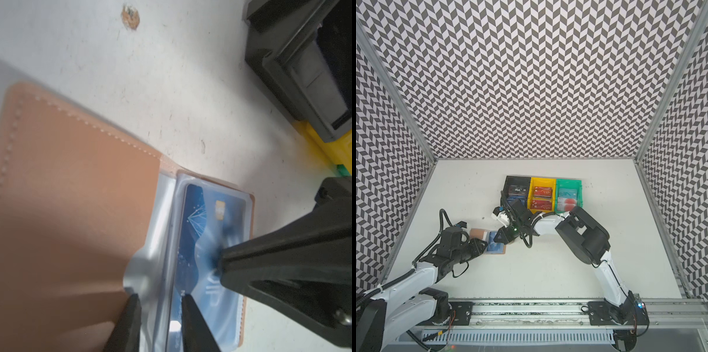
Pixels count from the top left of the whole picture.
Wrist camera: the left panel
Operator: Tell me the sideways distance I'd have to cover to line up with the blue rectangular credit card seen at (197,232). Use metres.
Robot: 0.029 metres to the right
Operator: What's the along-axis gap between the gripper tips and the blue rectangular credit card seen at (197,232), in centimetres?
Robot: 3.6 centimetres
